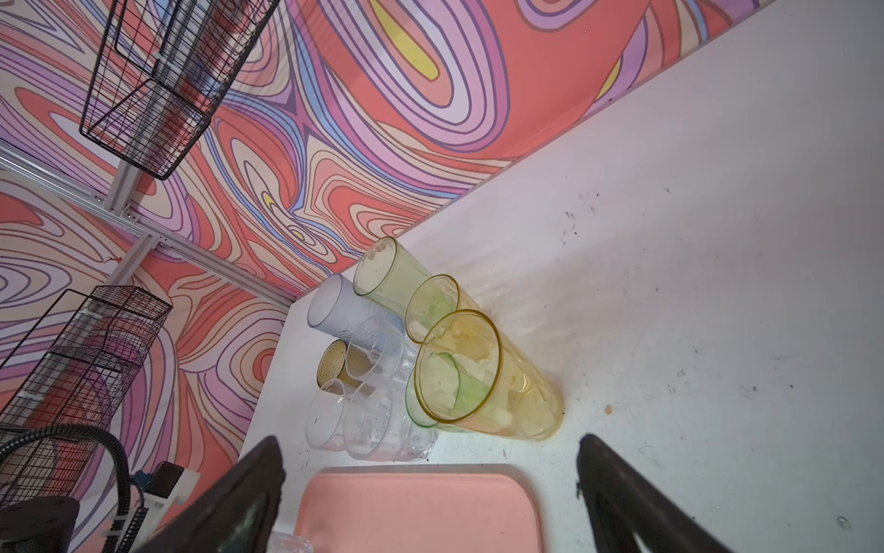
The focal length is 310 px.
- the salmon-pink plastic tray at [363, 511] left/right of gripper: left
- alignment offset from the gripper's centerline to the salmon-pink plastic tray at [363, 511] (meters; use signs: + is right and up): (-0.075, -0.350)
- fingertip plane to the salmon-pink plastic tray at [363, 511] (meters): 0.169
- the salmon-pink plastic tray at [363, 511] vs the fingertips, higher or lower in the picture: lower
